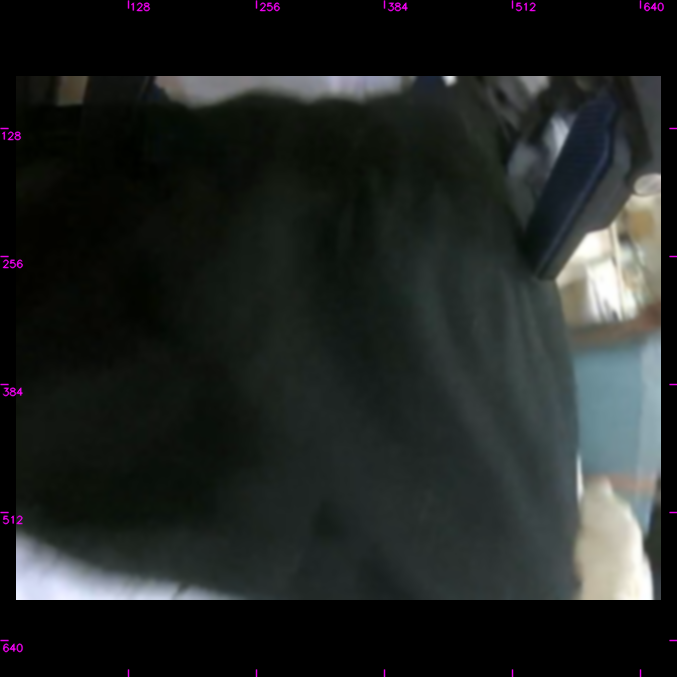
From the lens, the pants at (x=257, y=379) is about 9 cm away.
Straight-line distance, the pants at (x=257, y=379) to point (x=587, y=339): 60 cm.
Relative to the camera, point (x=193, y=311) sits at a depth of 8 cm.
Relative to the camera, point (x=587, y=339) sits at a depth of 56 cm.
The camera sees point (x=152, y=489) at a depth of 8 cm.
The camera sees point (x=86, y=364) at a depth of 7 cm.
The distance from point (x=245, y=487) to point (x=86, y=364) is 4 cm.
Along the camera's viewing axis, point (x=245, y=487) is 9 cm out.
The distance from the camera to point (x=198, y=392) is 8 cm.
